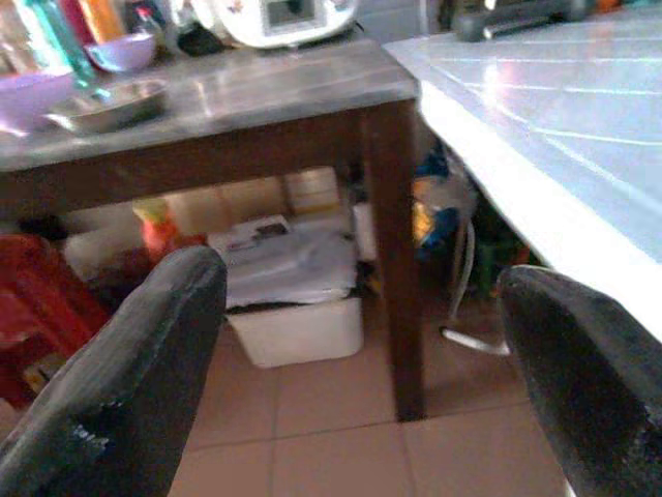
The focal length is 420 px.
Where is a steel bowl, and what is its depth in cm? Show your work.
Location: (114, 108)
Edges: (53, 120), (164, 97)
Apparent span = √((164 - 53)² + (120 - 97)²) = 113 px
Physical span ≈ 13.0 cm
Depth = focal length · physical span / apparent span = 420 · 13.0 / 113 = 48.3 cm
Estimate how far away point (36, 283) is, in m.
0.84
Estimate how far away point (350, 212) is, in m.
1.08
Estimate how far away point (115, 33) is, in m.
0.92
